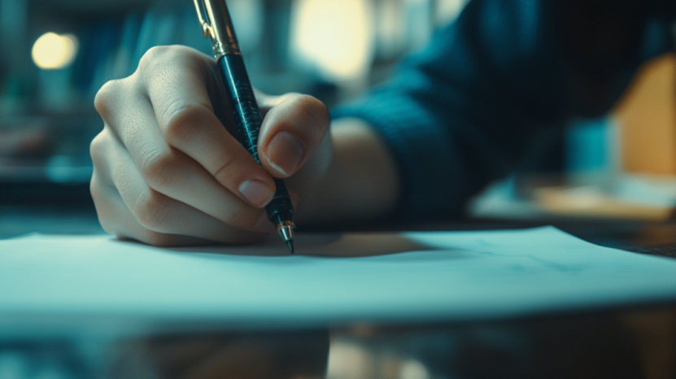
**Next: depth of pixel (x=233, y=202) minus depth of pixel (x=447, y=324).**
~0.09 m.

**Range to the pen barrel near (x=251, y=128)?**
~0.21 m.

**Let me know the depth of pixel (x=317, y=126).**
~0.22 m.

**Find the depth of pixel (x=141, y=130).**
~0.22 m.

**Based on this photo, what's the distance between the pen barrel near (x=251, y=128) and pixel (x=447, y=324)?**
~0.12 m.

